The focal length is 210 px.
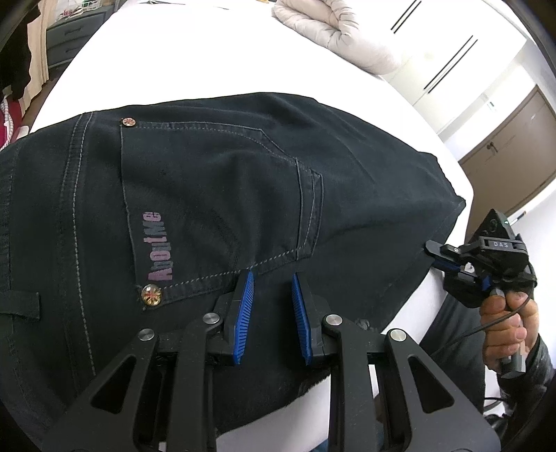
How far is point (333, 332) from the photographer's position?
70 millimetres

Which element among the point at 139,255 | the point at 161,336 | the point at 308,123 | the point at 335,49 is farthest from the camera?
the point at 335,49

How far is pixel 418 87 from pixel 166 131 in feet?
11.069

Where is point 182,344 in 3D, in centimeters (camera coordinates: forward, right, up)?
(6.0, -3.1, -4.0)

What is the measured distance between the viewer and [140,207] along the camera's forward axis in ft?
0.354

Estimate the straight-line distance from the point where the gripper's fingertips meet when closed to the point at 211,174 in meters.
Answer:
0.080

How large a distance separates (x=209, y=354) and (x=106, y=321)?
7.2 centimetres

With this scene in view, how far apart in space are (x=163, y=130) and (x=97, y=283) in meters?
0.113

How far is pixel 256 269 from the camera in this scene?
122 mm

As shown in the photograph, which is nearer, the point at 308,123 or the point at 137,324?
the point at 137,324

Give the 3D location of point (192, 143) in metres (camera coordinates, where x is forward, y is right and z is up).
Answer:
(0.137, -0.058, 0.060)

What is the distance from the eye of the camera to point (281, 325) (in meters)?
0.110

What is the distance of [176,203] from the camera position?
0.390ft

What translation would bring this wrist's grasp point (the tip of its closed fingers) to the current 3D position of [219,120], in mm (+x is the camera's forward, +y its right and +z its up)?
(26, -44, 123)

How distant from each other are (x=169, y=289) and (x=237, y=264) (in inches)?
1.62

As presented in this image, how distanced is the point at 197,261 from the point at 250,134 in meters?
0.109

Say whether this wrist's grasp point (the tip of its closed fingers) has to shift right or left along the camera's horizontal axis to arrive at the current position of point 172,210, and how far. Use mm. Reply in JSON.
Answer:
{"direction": "left", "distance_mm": 59}

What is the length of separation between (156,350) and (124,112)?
173 millimetres

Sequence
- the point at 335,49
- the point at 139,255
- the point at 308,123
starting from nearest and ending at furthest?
the point at 139,255, the point at 308,123, the point at 335,49

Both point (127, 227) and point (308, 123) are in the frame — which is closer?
point (127, 227)

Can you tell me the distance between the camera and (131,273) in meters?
0.096

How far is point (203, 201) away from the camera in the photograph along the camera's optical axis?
12.6cm

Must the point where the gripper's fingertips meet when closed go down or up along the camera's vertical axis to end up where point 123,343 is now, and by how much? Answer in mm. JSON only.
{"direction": "down", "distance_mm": 29}

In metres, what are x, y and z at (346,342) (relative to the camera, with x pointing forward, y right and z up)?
(0.064, 0.025, -0.040)

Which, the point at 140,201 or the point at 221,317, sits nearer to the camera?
the point at 221,317

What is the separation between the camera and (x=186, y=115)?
14.5cm

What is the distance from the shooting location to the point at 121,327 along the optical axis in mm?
85
